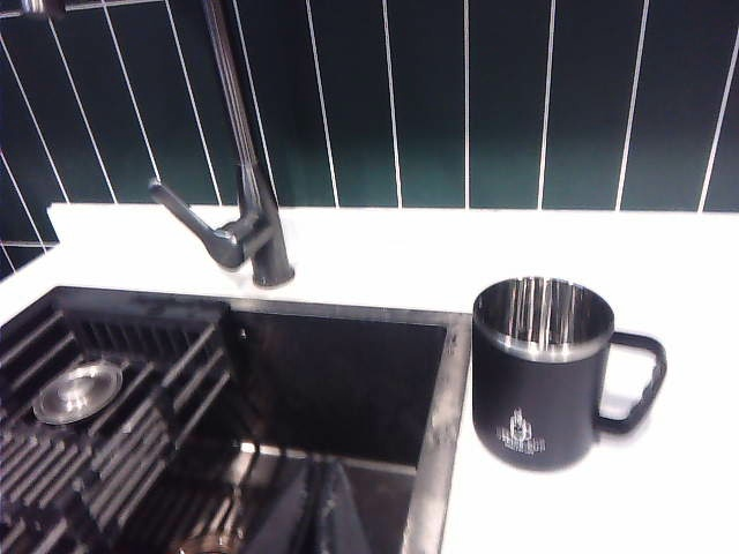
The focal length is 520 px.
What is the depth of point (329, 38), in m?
0.526
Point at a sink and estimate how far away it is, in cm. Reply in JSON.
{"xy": [335, 381], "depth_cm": 55.6}
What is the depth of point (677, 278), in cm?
53.4
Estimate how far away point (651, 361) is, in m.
0.435
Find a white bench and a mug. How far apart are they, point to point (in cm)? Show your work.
White bench: pixel (647, 485), depth ≈ 33.8 cm
Mug: pixel (543, 369), depth ≈ 30.1 cm
Gap across the image ≈ 11.2 cm
Depth gap = 33.8 - 30.1 = 3.7 cm
Distance = √(gap across the image² + depth gap²) = √(11.2² + 3.7²) = 11.8 cm
